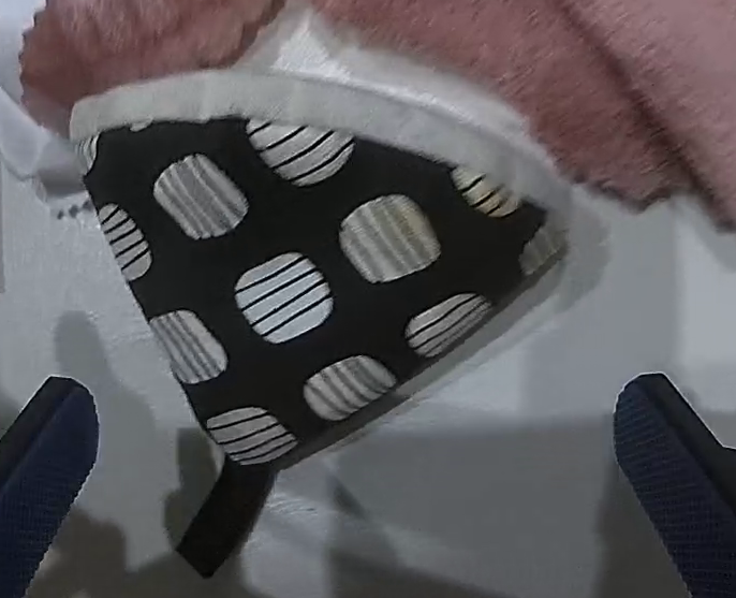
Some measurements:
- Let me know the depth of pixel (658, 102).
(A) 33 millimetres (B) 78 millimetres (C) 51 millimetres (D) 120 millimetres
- D
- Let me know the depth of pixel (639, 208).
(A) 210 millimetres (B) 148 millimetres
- B
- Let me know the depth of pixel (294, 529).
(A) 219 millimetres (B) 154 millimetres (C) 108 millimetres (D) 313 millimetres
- B
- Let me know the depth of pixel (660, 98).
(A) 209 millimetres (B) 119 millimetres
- B
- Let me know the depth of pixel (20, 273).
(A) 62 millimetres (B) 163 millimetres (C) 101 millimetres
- B
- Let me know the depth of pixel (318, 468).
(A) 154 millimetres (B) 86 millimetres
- A
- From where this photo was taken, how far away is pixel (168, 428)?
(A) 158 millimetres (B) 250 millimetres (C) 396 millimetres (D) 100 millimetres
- A
